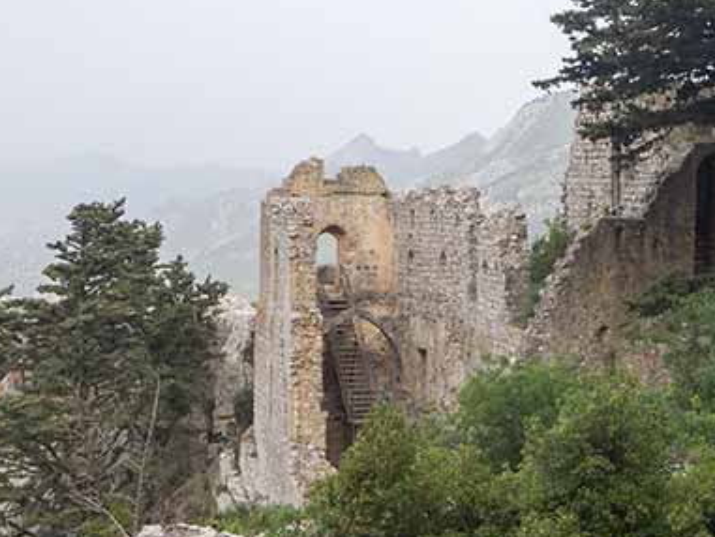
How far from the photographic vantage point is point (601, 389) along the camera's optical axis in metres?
12.7

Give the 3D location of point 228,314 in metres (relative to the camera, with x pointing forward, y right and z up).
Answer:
(33.02, -3.05, -1.13)

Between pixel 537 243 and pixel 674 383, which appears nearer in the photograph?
pixel 674 383

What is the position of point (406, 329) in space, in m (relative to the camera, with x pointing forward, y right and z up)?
(29.34, 1.10, -1.34)

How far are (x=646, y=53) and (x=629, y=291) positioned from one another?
4657mm

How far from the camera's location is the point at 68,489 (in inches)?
1055

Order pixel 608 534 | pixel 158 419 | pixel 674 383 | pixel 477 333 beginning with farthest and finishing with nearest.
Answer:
pixel 158 419, pixel 477 333, pixel 674 383, pixel 608 534

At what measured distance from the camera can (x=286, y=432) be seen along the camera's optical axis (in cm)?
2462

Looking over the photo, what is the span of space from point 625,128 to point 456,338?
581 cm

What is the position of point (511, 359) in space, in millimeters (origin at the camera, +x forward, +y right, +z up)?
(22844, 2661, -1569)

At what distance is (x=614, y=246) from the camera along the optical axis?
24240 mm

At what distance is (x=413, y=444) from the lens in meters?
13.0

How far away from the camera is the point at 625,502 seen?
12.1m

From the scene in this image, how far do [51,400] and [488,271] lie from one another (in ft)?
29.0

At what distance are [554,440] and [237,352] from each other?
2019 centimetres

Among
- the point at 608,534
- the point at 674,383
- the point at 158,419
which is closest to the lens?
the point at 608,534

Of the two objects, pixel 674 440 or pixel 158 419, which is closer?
pixel 674 440

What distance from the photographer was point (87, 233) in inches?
1170

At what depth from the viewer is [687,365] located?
772 inches

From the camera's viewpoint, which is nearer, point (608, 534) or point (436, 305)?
point (608, 534)

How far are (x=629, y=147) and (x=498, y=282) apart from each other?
3.76 m

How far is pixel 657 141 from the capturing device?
23991 mm

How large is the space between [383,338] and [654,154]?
799 cm
